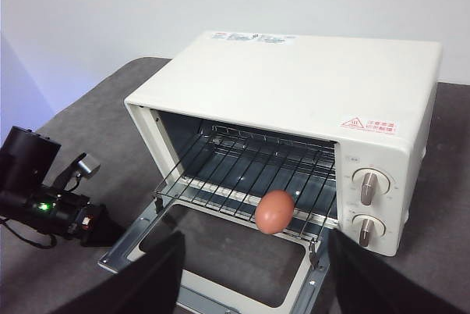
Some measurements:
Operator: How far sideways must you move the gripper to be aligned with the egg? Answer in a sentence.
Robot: The lateral shift required before the jaws line up with the egg is 25 mm to the right.
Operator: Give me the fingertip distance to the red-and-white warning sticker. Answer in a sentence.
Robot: From the fingertips, the distance to the red-and-white warning sticker comes to 253 mm.
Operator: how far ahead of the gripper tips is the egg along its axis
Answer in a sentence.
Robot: The gripper's remaining advance to be level with the egg is 277 mm.
